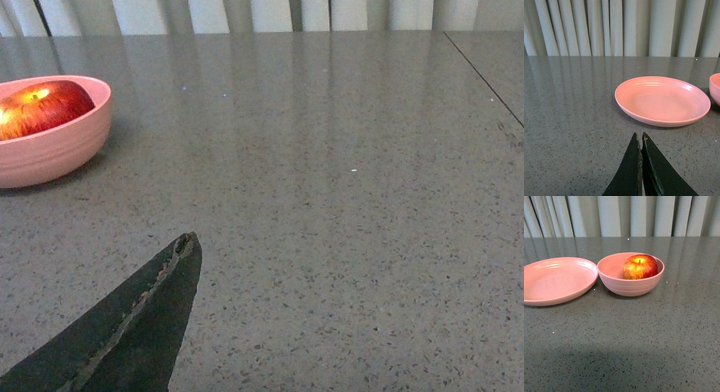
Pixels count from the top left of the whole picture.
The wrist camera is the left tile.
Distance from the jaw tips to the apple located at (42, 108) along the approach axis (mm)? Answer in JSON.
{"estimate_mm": 223}
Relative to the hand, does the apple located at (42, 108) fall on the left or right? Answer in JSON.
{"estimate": "left"}
